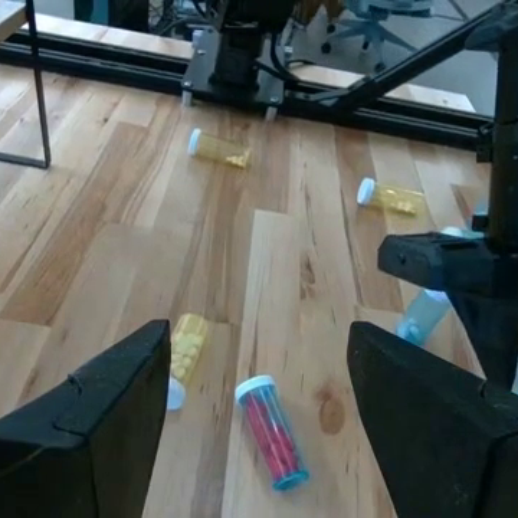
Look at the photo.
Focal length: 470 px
The camera is separated from the black frame rail near (123,65) by 589 mm.
The camera is separated from the red bottle near (269,429) by 273 mm.
The camera is separated from the yellow bottle near (184,350) by 321 mm.
